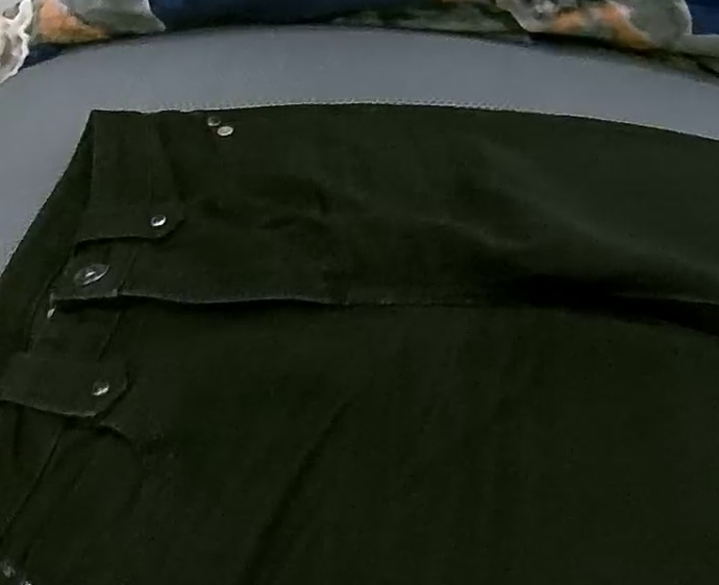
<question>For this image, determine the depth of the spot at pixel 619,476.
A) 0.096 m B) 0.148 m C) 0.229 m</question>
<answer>C) 0.229 m</answer>
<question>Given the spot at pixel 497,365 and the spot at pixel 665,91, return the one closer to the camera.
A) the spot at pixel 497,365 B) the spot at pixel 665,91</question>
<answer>A) the spot at pixel 497,365</answer>
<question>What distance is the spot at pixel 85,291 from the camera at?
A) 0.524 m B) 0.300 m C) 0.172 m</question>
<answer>B) 0.300 m</answer>
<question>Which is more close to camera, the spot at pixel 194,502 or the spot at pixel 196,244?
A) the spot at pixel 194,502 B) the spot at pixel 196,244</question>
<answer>A) the spot at pixel 194,502</answer>
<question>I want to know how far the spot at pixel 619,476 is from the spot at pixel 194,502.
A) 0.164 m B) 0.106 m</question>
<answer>A) 0.164 m</answer>
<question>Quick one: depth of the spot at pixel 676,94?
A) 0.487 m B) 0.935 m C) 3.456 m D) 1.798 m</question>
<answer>A) 0.487 m</answer>
